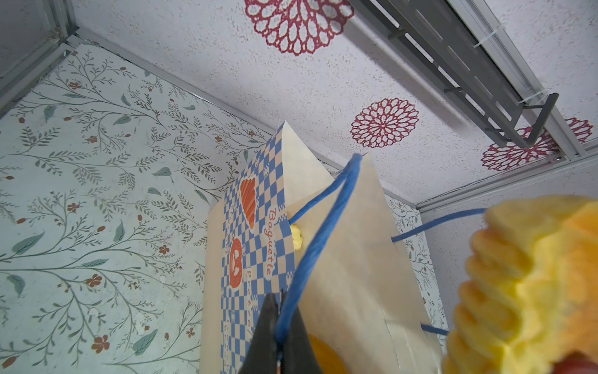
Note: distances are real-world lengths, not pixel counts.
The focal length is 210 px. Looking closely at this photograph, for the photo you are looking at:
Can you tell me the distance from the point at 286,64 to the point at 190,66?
0.221m

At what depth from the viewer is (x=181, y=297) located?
0.330m

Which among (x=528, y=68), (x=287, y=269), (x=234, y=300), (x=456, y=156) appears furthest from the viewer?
(x=456, y=156)

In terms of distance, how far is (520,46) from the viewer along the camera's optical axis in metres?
0.381

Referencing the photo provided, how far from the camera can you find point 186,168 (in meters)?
0.415

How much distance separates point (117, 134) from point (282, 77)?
1.144ft

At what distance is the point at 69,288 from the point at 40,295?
1.07 inches

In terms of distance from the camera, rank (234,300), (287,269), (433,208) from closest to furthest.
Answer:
(287,269) < (234,300) < (433,208)

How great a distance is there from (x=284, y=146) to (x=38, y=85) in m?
0.450

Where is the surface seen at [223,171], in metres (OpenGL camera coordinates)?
(-0.126, 0.028, -0.455)

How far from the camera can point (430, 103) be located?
50.6 centimetres

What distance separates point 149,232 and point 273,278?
11.24 inches

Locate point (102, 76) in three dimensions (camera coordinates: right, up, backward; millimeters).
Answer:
(-343, 198, -402)

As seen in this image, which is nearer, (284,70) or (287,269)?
(287,269)

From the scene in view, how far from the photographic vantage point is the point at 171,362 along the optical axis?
0.295 m

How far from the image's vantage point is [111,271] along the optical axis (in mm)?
300

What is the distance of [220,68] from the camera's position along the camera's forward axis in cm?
47.8

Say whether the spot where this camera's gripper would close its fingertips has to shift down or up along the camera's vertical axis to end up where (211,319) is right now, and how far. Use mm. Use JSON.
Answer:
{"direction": "down", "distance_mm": 125}

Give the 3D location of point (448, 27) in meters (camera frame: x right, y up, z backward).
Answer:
(0.269, 0.238, -0.335)

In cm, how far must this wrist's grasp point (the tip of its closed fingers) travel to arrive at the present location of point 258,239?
8.6

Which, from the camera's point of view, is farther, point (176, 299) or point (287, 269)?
point (176, 299)

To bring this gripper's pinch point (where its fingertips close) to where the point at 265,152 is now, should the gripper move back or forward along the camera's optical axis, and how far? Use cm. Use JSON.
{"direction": "forward", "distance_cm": 11.0}

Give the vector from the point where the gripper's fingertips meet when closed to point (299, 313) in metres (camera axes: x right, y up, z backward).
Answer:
(0.007, 0.007, 0.017)

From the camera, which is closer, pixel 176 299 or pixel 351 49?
pixel 176 299

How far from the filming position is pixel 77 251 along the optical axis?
0.290 m

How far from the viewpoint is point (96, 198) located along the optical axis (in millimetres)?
324

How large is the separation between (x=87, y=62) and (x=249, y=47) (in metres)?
0.310
